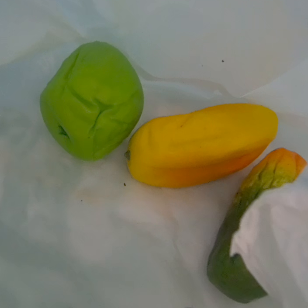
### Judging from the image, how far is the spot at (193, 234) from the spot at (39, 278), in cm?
11.0 cm

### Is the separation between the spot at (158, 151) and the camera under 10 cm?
no

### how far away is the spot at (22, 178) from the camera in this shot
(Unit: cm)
20.9 cm

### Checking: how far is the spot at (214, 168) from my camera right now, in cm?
21.8 cm

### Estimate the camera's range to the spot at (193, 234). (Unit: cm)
21.9 cm

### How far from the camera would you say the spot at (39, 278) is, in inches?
7.0 in

